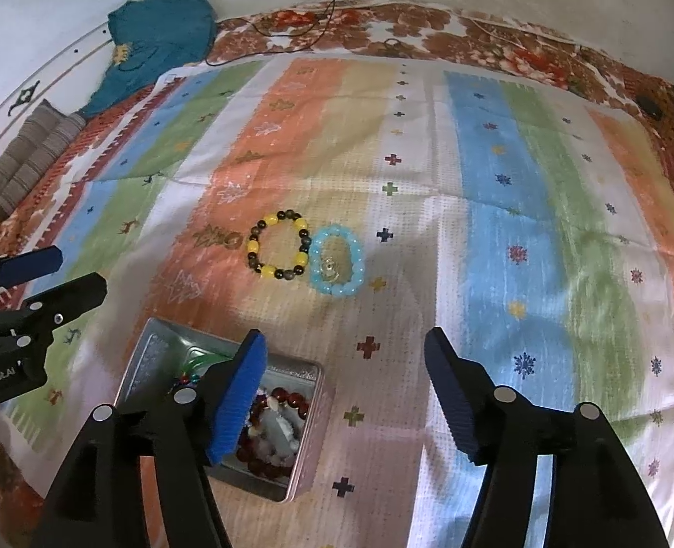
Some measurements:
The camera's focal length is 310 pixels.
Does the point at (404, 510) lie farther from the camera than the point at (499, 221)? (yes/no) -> No
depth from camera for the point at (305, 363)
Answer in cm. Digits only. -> 17.8
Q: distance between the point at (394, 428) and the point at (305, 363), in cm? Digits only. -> 8.4
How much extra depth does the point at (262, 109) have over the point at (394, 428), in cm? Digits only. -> 24.2
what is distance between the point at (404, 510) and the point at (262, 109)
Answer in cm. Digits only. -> 53.6
